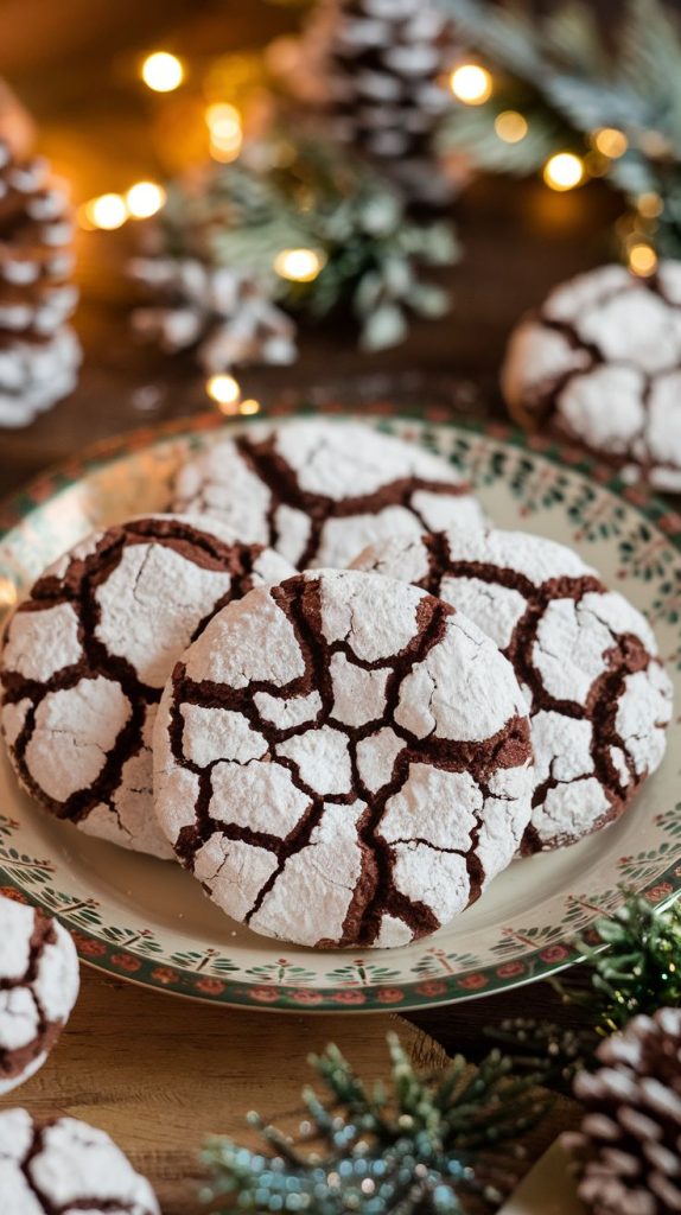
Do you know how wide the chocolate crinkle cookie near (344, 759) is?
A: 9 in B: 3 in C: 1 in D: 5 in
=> B: 3 in
